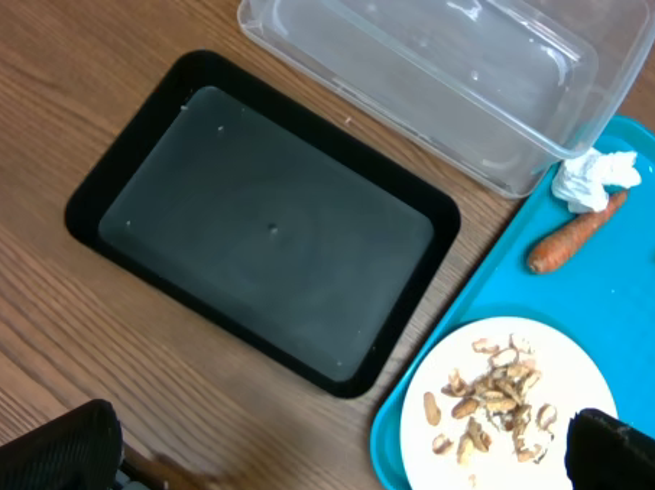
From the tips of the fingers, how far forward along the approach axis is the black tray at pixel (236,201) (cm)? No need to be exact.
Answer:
That'd be 31 centimetres.
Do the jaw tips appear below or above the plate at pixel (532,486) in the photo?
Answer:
The jaw tips appear above the plate at pixel (532,486) in the photo.
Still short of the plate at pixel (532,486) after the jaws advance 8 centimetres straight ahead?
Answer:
Yep.
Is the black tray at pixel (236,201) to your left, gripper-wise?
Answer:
Yep.
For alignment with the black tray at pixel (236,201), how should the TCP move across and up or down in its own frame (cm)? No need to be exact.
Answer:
You'd move 9 centimetres to the left and 6 centimetres down.
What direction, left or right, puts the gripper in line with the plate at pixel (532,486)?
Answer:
The answer is right.
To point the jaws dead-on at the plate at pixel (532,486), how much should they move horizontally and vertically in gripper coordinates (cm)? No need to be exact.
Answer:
The in-plane displacement from the gripper axis to the plate at pixel (532,486) amounts to 15 centimetres to the right and 26 centimetres down.
